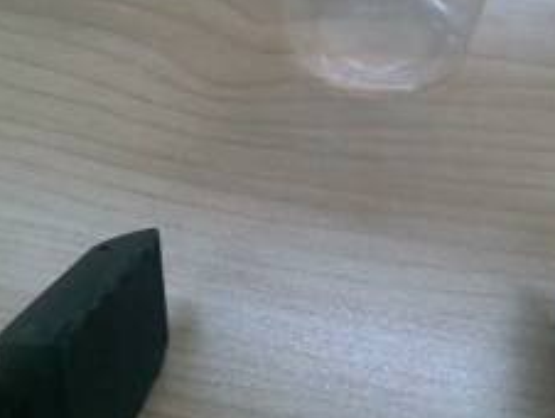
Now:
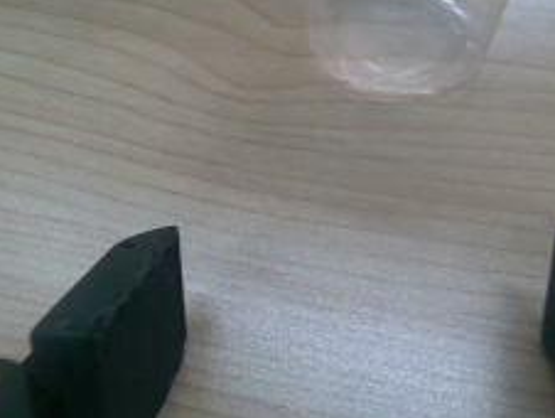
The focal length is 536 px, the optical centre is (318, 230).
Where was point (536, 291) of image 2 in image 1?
[519, 290]
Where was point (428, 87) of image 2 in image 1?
[409, 83]
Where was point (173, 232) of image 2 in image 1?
[152, 235]
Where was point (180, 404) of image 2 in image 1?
[156, 412]
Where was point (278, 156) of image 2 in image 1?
[256, 155]
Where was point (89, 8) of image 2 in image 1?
[63, 6]
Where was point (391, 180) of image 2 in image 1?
[371, 179]
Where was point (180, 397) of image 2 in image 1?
[157, 404]
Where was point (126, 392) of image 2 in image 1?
[95, 403]
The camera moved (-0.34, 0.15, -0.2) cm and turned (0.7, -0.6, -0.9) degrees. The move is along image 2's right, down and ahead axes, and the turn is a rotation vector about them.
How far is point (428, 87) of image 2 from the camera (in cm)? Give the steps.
Same point in image 1: (409, 83)
Lens distortion: small
Without the rotation = (409, 83) rotated by (-0.7, 0.6, 0.9) degrees = (417, 91)
Parallax in x = 417 - 428 = -11 px
Pixels from centre = 417 - 318 = 99 px
Depth = (focal length · move right - pixels from centre · move ahead) / parallax = (536 · (-0.34) - 99 · (-0.2)) / (-11) = (-182.24 - (-19.8)) / (-11) = -162.44 / (-11) = 14.8 cm
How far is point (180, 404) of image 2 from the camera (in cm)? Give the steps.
Same point in image 1: (156, 412)
Lens distortion: small
Without the rotation = (156, 412) rotated by (-0.7, 0.6, 0.9) degrees = (159, 416)
Parallax in x = 159 - 180 = -21 px
Pixels from centre = 159 - 318 = -159 px
Depth = (focal length · move right - pixels from centre · move ahead) / parallax = (536 · (-0.34) - (-159) · (-0.2)) / (-21) = (-182.24 - 31.8) / (-21) = -214.04 / (-21) = 10.2 cm
